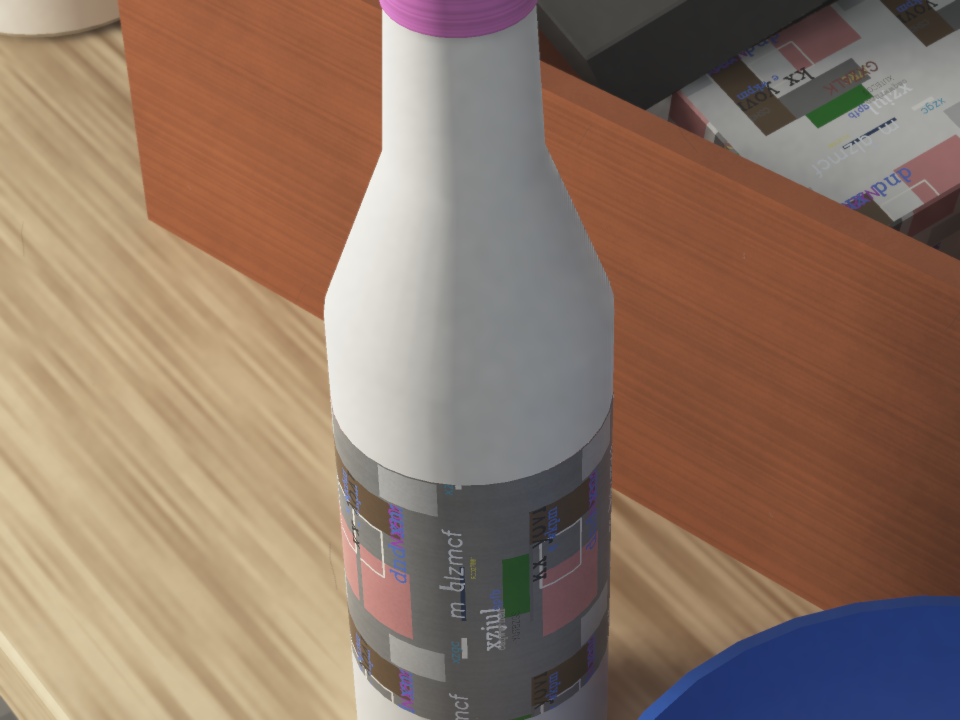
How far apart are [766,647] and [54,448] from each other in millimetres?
231

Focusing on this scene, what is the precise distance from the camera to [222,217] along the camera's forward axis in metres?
0.737

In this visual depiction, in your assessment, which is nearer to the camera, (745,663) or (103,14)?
(745,663)

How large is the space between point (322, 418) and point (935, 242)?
17.4 cm

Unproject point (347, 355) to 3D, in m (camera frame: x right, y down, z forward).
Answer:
(-0.027, -0.001, 0.506)

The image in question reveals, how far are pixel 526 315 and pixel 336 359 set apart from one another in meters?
0.044

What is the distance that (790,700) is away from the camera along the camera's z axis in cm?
56.2

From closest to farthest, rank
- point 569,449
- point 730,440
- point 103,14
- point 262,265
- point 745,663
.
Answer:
1. point 569,449
2. point 745,663
3. point 730,440
4. point 262,265
5. point 103,14

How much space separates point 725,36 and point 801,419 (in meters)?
0.106

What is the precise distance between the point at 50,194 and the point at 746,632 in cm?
27.3

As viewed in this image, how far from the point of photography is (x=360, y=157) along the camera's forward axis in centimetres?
67.4

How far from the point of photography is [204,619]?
642 mm

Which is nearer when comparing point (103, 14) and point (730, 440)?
point (730, 440)

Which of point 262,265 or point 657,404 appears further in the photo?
point 262,265

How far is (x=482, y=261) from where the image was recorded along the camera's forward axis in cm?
48.6

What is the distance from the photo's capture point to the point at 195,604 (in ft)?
2.120

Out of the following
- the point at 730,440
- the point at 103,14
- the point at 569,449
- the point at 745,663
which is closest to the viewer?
the point at 569,449

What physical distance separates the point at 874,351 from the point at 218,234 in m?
0.240

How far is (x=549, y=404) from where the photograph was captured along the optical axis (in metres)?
0.504

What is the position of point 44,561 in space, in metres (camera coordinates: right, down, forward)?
(-0.114, 0.053, 0.659)

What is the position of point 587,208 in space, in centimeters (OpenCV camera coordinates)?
(2.6, -3.7, 62.0)

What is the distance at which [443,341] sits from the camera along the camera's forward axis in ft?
1.616

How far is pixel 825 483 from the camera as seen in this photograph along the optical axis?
613mm
